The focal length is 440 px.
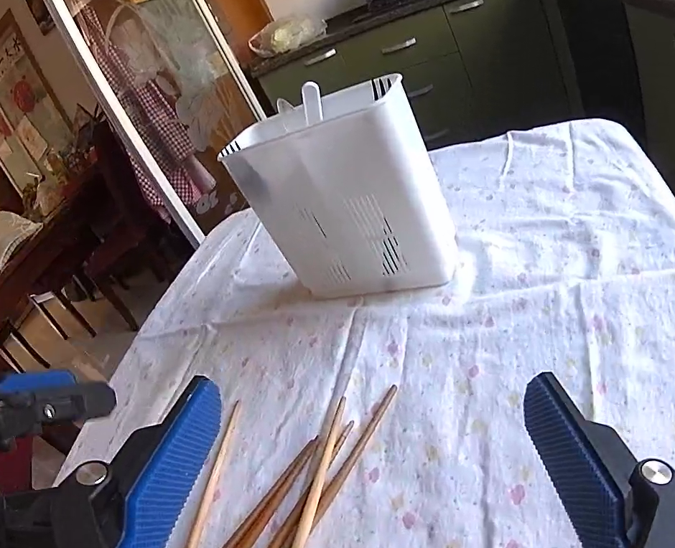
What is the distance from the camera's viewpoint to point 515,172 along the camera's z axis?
0.42 m

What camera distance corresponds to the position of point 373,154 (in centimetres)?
27.7

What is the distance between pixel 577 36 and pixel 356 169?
51.57 inches

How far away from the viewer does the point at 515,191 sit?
0.40 metres

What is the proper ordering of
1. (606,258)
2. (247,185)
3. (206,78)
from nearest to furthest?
1. (606,258)
2. (247,185)
3. (206,78)

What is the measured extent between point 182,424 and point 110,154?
1.85 meters

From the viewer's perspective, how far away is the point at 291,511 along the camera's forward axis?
24.4 cm

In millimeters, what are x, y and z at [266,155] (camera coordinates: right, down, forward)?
(-51, -84, 302)

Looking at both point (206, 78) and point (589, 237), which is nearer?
point (589, 237)

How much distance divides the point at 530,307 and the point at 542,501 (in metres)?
0.14

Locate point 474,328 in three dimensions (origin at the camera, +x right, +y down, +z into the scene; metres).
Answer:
(0.095, 0.038, 0.296)

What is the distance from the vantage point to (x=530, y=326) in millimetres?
272

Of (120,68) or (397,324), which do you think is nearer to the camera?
(397,324)

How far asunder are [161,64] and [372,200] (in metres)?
1.38

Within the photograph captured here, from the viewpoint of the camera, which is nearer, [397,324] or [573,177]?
[397,324]

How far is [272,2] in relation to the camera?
207.8cm

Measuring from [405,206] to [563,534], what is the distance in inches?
8.93

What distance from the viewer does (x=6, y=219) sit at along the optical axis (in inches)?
66.16

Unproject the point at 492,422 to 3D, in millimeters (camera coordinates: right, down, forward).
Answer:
(89, 87, 234)

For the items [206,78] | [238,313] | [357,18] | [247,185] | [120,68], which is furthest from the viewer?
[357,18]

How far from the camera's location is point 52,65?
2492 mm

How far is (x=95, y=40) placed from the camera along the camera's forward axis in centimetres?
103.9

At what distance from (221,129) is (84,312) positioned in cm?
199.7
